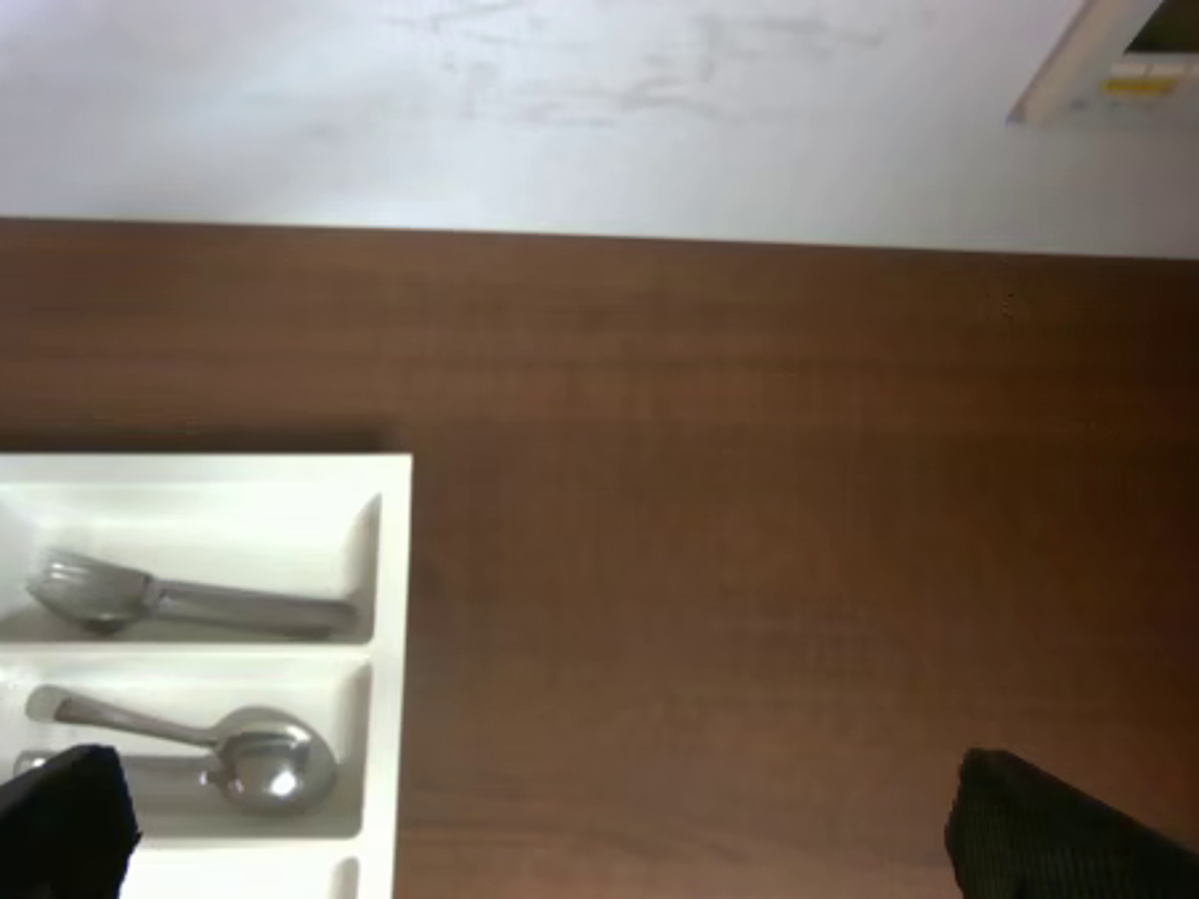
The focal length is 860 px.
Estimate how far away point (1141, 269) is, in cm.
64.1
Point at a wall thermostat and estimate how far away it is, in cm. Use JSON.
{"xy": [1160, 62], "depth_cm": 46.6}
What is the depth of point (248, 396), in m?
0.597
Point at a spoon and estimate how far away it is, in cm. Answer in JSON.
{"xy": [94, 592], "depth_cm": 53.2}
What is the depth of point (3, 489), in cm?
51.9
